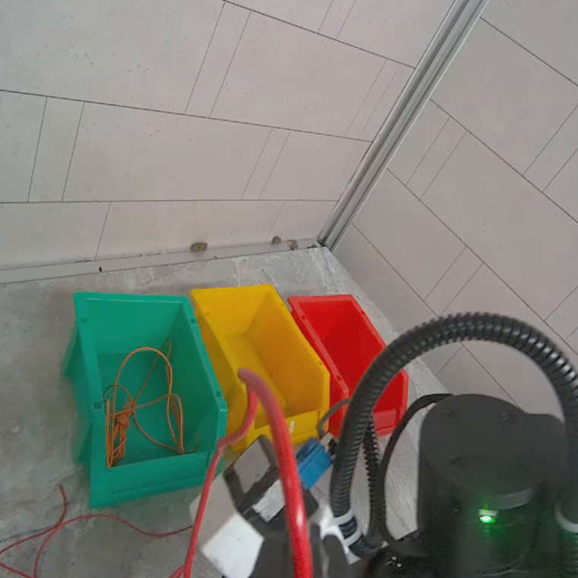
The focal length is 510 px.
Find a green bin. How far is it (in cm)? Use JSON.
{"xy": [118, 323], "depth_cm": 52.5}
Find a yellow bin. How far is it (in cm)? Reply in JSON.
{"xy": [254, 339], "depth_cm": 65.7}
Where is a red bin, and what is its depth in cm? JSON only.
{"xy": [336, 326], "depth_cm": 70.6}
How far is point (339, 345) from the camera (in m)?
0.711
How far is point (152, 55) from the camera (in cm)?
52.6
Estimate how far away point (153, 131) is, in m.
0.591
